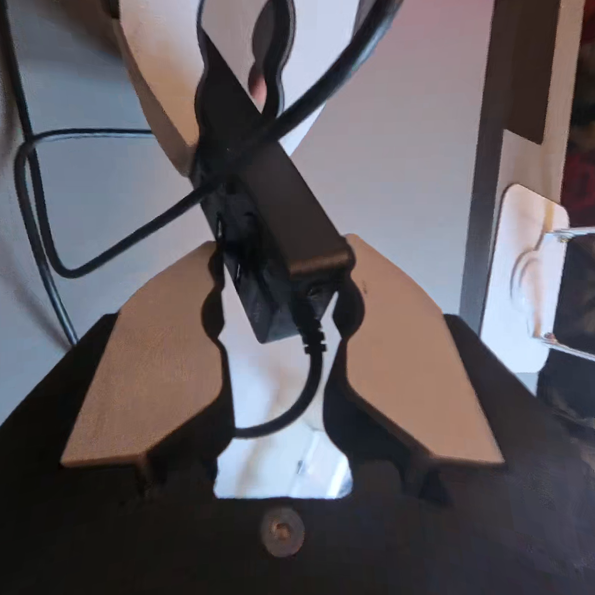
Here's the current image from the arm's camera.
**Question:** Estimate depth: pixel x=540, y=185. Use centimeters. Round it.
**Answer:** Looks like 48 centimeters.

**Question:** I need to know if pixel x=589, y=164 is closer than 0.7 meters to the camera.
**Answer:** nope

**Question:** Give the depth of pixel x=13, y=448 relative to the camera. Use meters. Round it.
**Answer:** I'd say 0.06 meters.

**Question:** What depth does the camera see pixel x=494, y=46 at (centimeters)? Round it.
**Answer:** That's 39 centimeters.

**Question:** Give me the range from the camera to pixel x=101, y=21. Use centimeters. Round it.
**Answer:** Close to 20 centimeters.

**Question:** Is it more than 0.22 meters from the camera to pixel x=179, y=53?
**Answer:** nope

